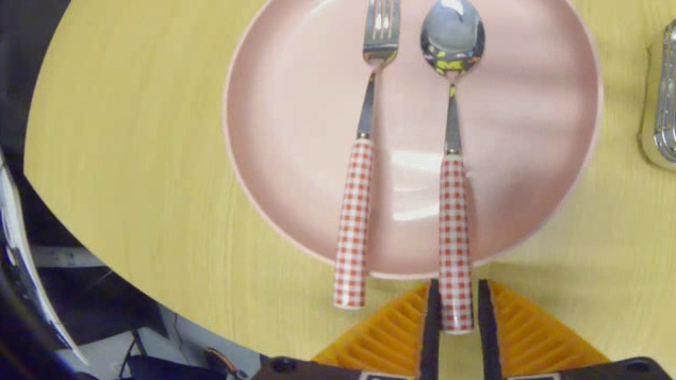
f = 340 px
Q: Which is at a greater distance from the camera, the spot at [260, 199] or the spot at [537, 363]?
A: The spot at [260, 199].
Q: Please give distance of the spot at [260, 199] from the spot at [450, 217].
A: About 9.4 cm.
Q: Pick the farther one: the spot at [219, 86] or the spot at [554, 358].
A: The spot at [219, 86].
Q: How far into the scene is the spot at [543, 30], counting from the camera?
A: About 13.4 cm.
